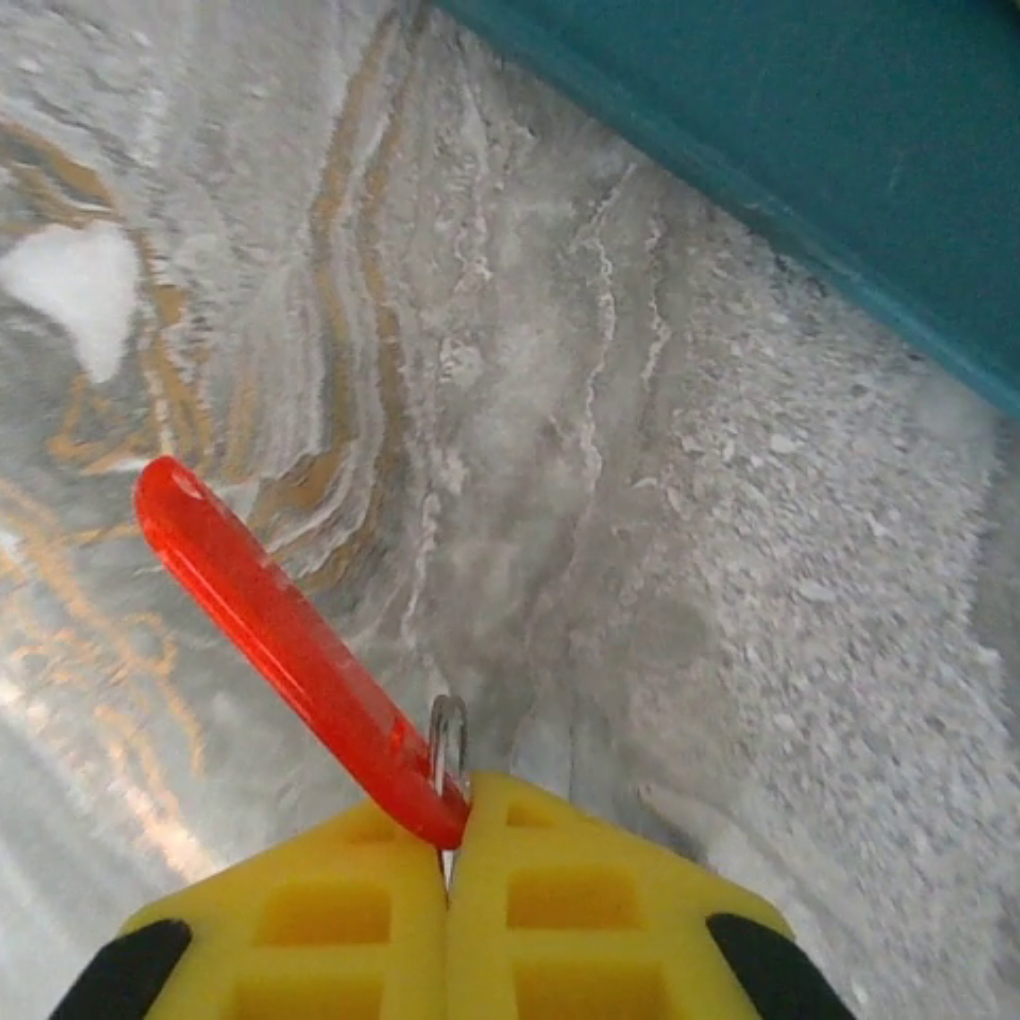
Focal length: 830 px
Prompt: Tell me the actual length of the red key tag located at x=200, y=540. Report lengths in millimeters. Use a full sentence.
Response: The estimated length of the red key tag located at x=200, y=540 is 45 millimeters.

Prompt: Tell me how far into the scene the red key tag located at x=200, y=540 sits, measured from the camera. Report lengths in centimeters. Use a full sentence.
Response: The range from the camera to the red key tag located at x=200, y=540 is 7.4 centimeters.

